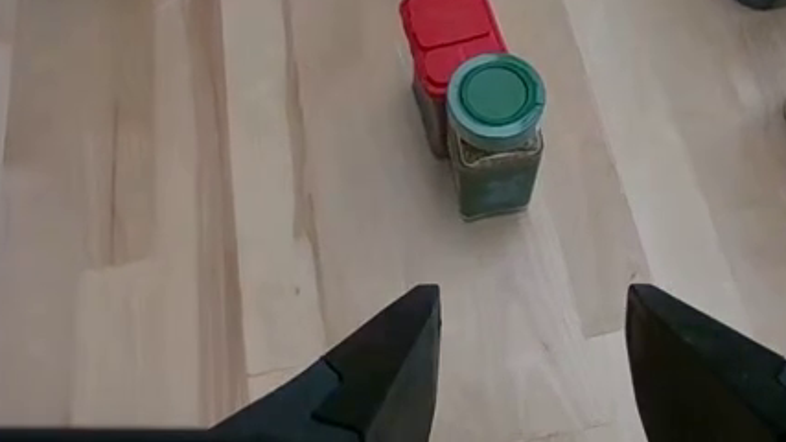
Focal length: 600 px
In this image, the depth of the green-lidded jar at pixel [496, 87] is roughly 270 millimeters.
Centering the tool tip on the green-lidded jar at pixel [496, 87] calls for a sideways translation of 2 millimeters left.
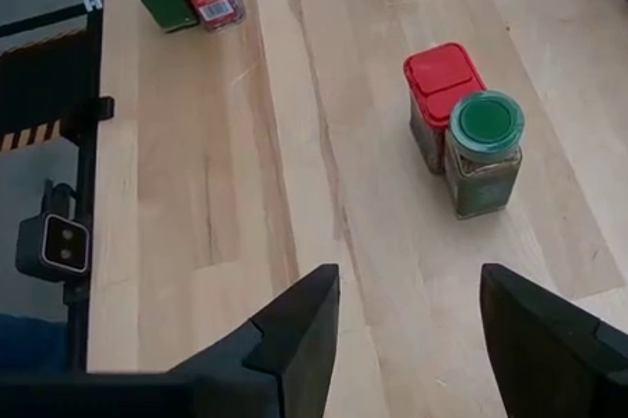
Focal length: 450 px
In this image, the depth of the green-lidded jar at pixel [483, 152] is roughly 267 millimeters.
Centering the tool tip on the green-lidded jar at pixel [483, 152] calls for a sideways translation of 58 millimeters right.
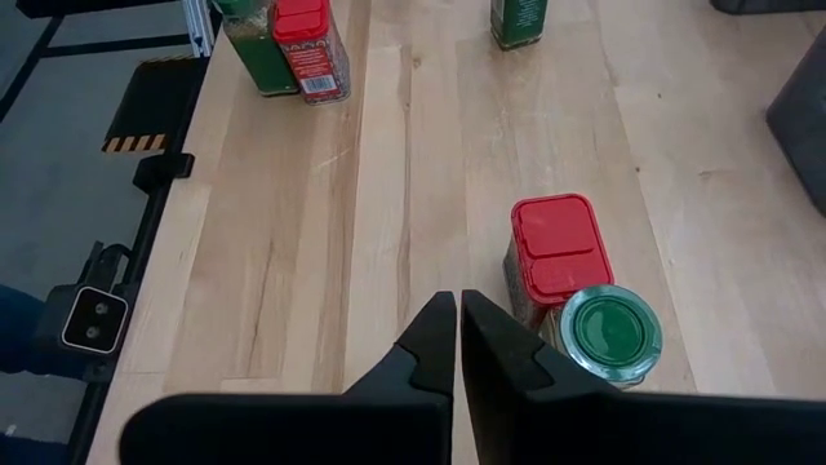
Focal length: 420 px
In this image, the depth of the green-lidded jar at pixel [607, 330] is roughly 190 millimeters.
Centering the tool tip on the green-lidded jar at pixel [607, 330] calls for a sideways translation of 77 millimeters right.
